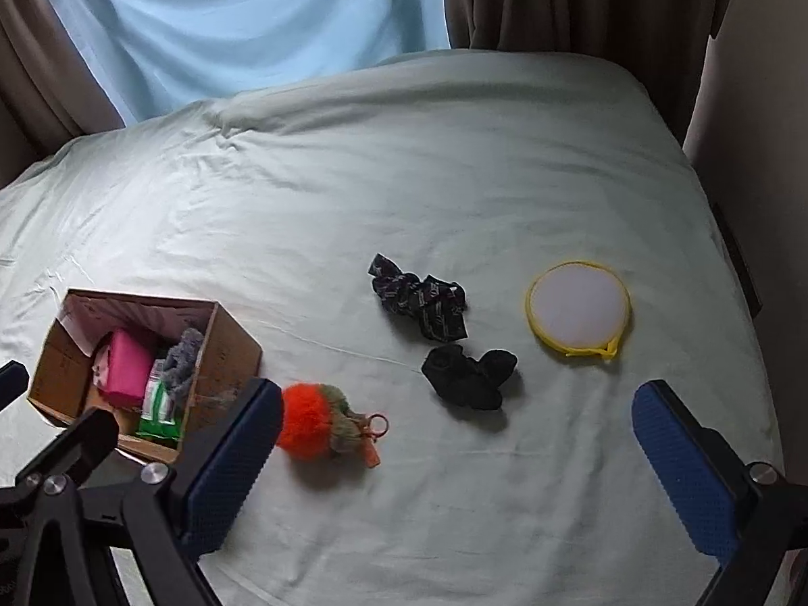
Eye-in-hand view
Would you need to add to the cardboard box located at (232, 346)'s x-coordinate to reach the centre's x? yes
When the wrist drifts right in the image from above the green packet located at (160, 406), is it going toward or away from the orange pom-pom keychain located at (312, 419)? toward
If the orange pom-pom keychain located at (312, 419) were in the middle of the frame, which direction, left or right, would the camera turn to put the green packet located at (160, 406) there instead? left
